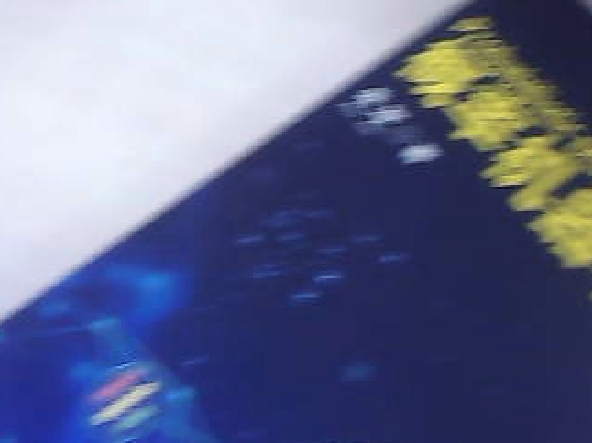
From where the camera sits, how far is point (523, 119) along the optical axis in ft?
0.89

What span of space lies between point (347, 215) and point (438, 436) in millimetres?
76

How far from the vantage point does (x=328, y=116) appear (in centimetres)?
29.0

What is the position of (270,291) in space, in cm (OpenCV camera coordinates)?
(-0.8, 2.3, 26.9)

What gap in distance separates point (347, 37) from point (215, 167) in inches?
2.84

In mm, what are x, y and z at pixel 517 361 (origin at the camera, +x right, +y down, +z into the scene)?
(65, 41, 241)

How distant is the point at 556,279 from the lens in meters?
0.25

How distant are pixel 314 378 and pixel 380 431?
0.085ft

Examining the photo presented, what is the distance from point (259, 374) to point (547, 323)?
0.291 feet

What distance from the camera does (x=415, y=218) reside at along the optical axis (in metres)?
0.27

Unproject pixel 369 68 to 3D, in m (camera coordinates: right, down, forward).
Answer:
(0.026, -0.054, 0.294)

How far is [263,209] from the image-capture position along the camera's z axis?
0.28 m

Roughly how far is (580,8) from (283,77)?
112 mm

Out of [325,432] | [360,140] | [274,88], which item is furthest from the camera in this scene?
[274,88]

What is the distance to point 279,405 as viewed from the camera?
25.4cm

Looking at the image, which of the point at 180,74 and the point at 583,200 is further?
the point at 180,74

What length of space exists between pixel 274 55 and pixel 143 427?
5.90 inches

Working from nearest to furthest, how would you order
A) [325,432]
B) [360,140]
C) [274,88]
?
[325,432] < [360,140] < [274,88]

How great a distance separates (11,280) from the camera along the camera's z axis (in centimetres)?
31.8

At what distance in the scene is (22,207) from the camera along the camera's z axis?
33.0 cm

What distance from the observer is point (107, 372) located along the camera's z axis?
27.3 centimetres

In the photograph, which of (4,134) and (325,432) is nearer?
(325,432)

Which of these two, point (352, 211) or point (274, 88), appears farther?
point (274, 88)
